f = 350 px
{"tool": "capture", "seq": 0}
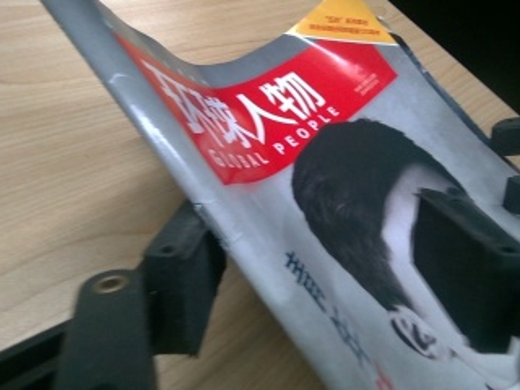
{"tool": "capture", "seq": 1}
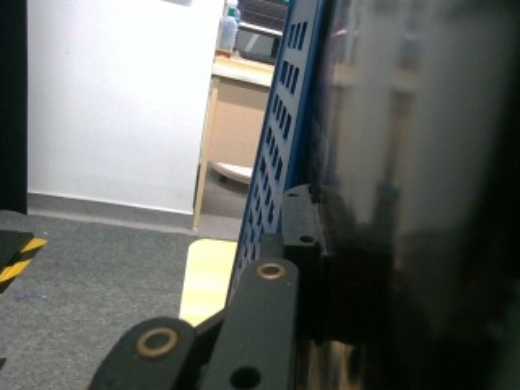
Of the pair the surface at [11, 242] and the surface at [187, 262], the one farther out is the surface at [11, 242].
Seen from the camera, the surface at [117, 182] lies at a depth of 58.3 in.
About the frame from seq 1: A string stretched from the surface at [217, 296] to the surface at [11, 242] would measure 47.8 in.
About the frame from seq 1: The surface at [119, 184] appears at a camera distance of 58.4 in.
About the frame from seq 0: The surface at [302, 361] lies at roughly 6.0 in from the camera.
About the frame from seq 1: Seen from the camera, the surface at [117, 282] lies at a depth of 47.8 in.
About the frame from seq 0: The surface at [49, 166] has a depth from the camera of 6.6 in.
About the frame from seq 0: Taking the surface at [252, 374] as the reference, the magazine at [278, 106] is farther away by 1.4 in.
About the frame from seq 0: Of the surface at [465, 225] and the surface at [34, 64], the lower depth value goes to the surface at [465, 225].
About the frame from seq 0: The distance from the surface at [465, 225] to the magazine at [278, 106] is 4.7 in.
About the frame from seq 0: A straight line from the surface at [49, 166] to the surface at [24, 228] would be 1.2 in long.
